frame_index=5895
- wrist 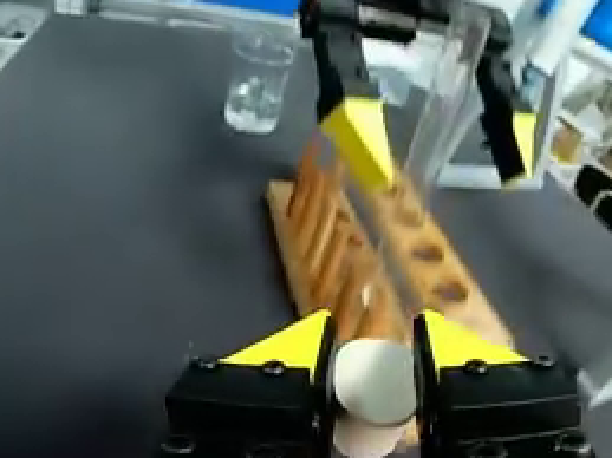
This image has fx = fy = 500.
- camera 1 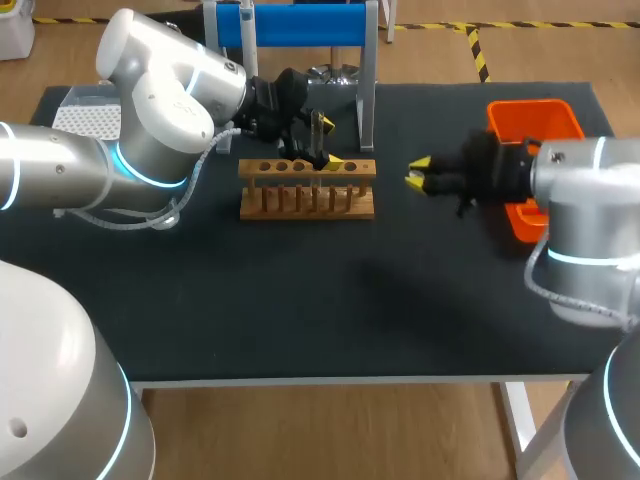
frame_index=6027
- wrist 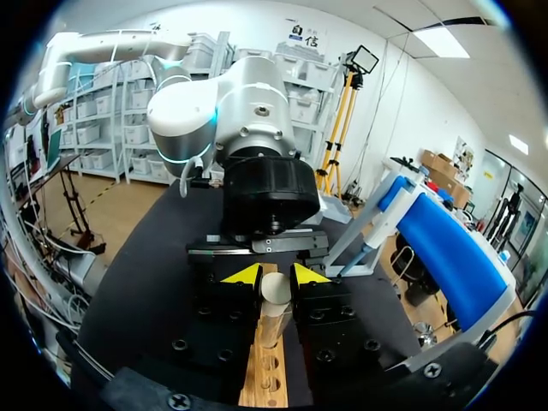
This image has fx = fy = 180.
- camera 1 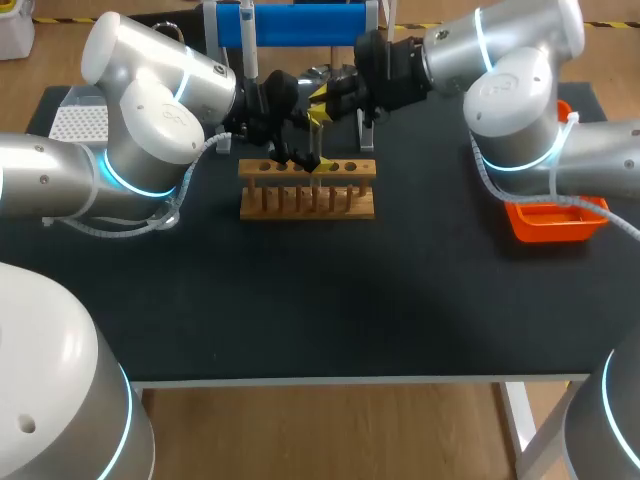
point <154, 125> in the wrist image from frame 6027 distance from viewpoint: 6.8 inches
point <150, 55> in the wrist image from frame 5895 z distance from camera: 24.4 inches
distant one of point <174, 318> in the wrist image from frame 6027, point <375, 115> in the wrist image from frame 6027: point <375, 115> in the wrist image from frame 6027
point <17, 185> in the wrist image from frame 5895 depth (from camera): 14.0 inches
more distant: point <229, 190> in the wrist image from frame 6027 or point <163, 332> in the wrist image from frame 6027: point <163, 332> in the wrist image from frame 6027
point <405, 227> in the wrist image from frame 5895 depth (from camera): 11.1 inches
